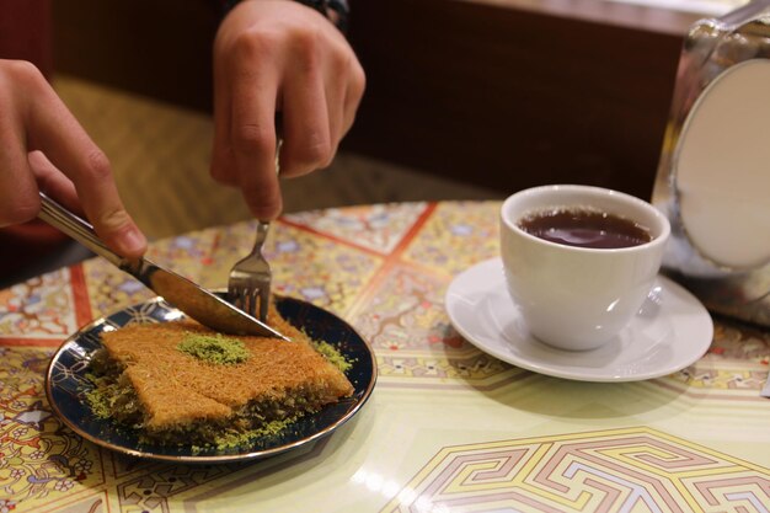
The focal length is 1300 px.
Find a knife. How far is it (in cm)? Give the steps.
Position in the image: (159, 278)
Edge pixels: (41, 209), (289, 340)
Span in pixels = sqrt((289 - 41)^2 + (340 - 209)^2) = 280 px
Real span: about 15.1 cm
Distance from the camera = focal length * real span / span in pixels = 1300 * 15.1 / 280 = 70.1 cm
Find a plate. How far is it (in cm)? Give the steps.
Position in the image: (257, 448)
Edge pixels: (46, 391), (375, 379)
Span in pixels = sqrt((375 - 46)^2 + (391 - 379)^2) = 329 px
Real span: about 16.9 cm
Distance from the camera = focal length * real span / span in pixels = 1300 * 16.9 / 329 = 66.8 cm
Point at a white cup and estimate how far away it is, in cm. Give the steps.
Position in the image: (578, 273)
Edge pixels: (504, 270), (659, 265)
Span in pixels = sqrt((659 - 504)^2 + (270 - 265)^2) = 155 px
Real span: about 8.6 cm
Distance from the camera = focal length * real span / span in pixels = 1300 * 8.6 / 155 = 72.1 cm
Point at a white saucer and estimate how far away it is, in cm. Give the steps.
Position in the image: (608, 362)
Edge pixels: (448, 313), (706, 347)
Span in pixels = sqrt((706 - 448)^2 + (347 - 313)^2) = 260 px
Real span: about 15.2 cm
Distance from the camera = focal length * real span / span in pixels = 1300 * 15.2 / 260 = 76.0 cm
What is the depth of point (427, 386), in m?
0.715
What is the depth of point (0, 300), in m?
0.782
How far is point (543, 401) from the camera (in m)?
0.707
